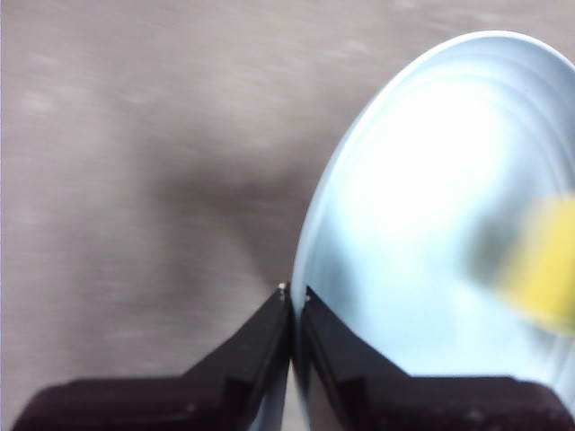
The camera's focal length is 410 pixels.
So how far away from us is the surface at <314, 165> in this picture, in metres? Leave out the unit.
0.308

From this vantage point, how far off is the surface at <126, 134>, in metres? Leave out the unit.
0.300

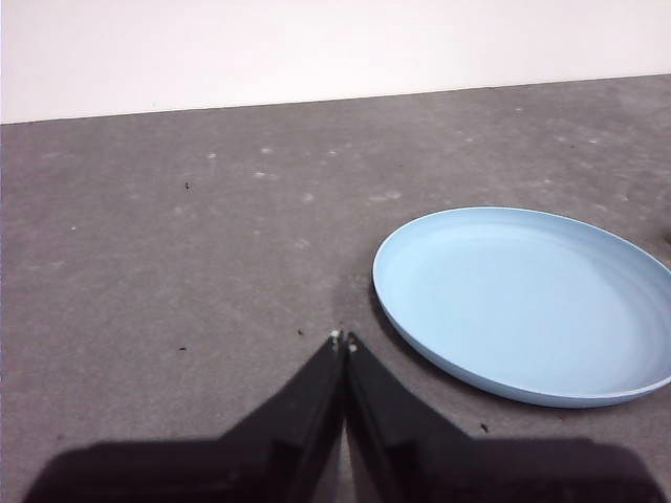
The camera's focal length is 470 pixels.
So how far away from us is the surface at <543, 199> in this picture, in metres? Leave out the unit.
0.474

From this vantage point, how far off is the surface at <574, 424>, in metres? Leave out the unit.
0.249

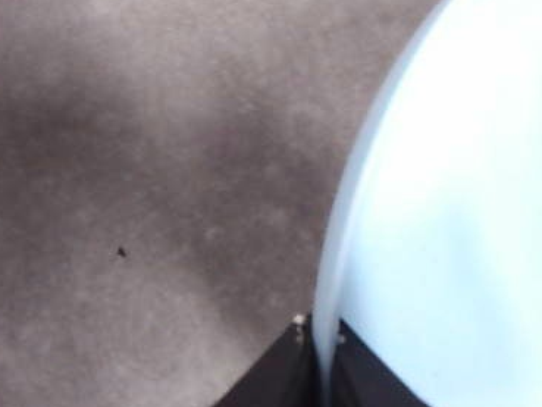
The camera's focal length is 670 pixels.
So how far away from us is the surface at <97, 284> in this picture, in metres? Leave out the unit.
0.256

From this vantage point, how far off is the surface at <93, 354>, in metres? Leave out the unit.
0.249

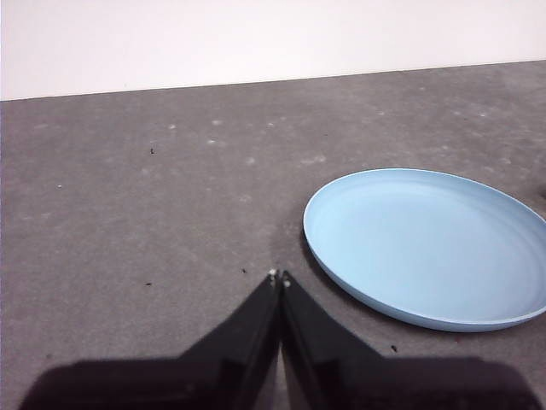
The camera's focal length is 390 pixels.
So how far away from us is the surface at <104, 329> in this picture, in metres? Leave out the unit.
0.259

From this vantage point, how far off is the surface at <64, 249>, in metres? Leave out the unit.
0.327

